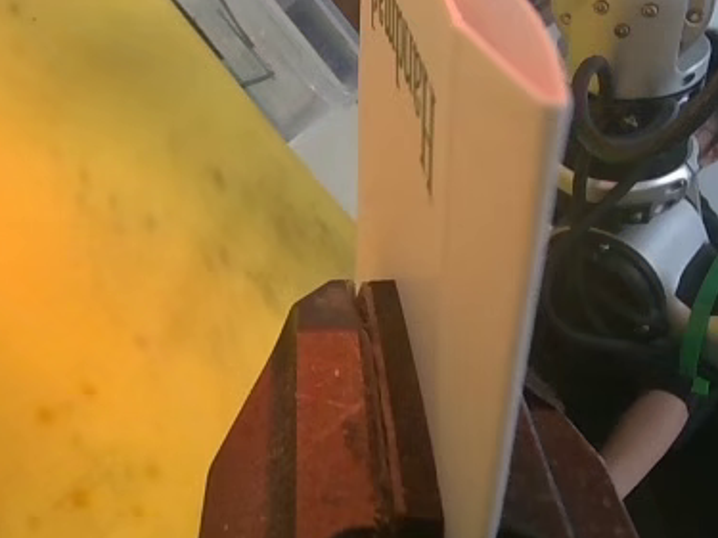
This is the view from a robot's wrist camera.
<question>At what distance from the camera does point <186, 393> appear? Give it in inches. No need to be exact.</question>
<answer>10 in or so.</answer>
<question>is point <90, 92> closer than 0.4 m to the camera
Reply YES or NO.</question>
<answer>YES</answer>
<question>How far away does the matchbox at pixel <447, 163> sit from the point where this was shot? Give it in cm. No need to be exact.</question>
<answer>Roughly 6 cm.</answer>
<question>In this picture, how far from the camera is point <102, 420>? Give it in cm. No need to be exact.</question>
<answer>22 cm, roughly.</answer>
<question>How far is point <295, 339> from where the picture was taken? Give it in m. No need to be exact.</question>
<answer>Point <295, 339> sits about 0.07 m away.</answer>
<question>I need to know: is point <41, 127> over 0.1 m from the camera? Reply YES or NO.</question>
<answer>YES</answer>
